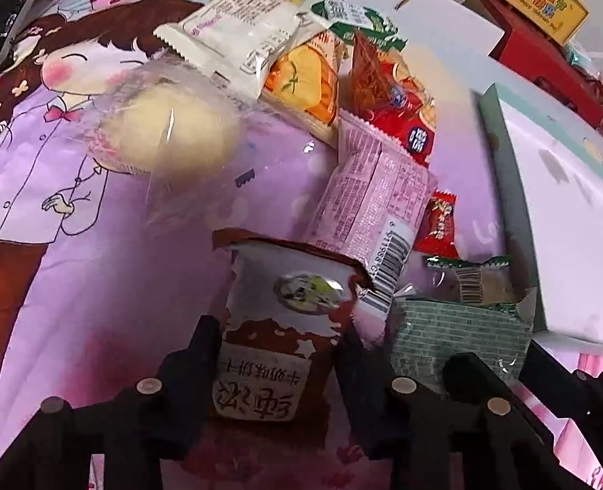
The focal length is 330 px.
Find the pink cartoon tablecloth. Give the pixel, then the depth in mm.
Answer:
(6,215), 120 mm

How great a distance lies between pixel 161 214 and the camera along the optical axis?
14.2 cm

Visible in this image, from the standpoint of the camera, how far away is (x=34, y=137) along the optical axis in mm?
137

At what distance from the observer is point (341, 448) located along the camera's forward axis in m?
0.127

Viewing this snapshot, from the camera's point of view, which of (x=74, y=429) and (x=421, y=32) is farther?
(x=421, y=32)

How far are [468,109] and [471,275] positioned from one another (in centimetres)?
18.4

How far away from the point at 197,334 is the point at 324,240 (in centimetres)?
6.2

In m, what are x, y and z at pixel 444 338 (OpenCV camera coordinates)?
(0.060, 0.038, 0.124)

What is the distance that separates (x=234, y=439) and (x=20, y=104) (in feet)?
0.758

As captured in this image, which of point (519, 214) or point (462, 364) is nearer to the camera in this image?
point (462, 364)

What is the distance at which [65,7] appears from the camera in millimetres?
185

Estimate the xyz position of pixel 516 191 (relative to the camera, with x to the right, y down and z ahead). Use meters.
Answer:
(0.155, -0.037, 0.197)

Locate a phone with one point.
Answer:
(6, 11)

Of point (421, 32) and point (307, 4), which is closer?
point (307, 4)

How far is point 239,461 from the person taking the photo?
4.48 inches

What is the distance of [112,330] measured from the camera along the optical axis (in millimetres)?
120

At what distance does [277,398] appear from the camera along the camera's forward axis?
0.106m

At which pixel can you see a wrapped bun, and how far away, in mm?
[172, 134], 119 mm

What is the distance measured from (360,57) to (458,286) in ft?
0.432

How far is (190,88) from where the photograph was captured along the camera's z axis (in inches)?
4.86
